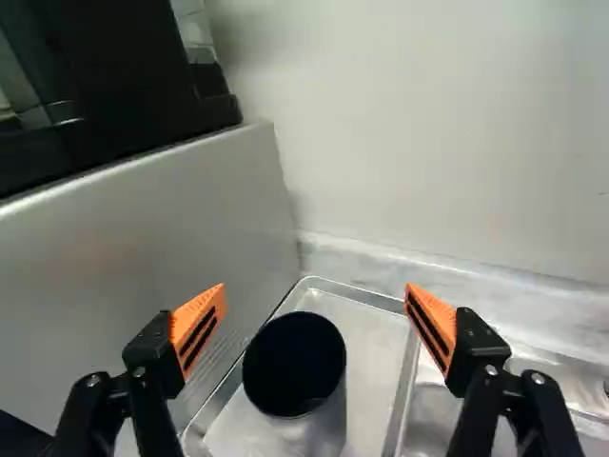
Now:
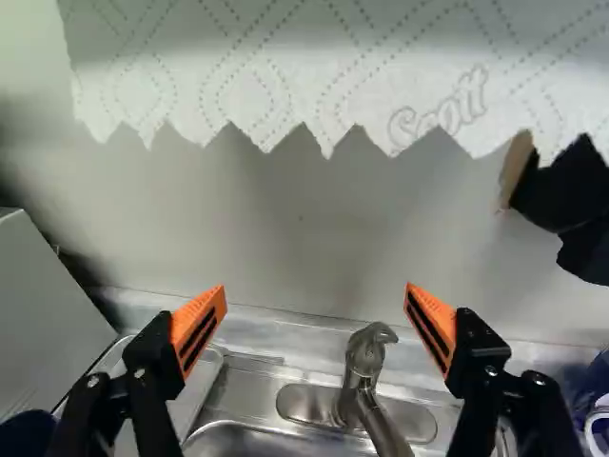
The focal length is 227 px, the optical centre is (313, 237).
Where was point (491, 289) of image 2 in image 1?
out of view
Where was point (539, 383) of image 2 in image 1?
on the gripper
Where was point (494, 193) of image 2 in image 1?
out of view
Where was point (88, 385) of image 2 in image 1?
on the gripper
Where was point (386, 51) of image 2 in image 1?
out of view
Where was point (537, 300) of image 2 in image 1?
out of view
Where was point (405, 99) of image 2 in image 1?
out of view
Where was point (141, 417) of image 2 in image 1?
on the gripper
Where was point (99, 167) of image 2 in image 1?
[343, 77]
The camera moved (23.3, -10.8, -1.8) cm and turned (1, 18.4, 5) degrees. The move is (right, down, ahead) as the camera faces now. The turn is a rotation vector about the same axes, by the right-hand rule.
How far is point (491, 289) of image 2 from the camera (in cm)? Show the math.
Match in image 1: out of view, so can't triangulate
Depth ≈ 33.1 cm
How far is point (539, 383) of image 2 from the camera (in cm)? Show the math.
Match in image 1: it moves with the camera, so can't triangulate
Depth ≈ 9.5 cm
